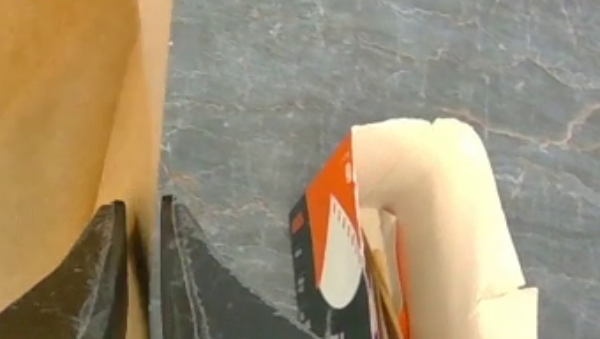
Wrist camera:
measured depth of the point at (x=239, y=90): 46.9 centimetres.
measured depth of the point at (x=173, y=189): 44.0 centimetres.
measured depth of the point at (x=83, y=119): 13.6 centimetres.
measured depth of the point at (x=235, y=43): 47.9 centimetres.
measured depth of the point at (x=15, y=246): 15.2 centimetres.
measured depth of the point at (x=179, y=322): 9.7 centimetres.
